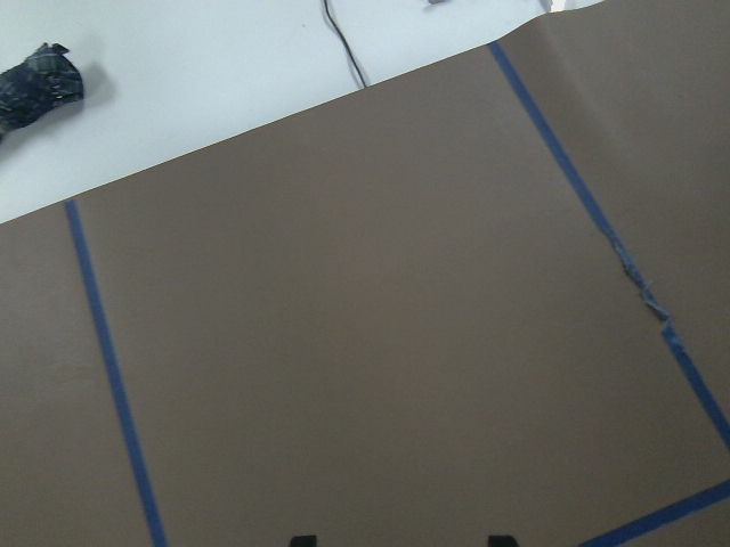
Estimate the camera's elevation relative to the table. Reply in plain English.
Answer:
It's 40.2 cm up.
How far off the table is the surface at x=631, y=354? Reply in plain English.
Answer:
Its height is 0.0 cm.
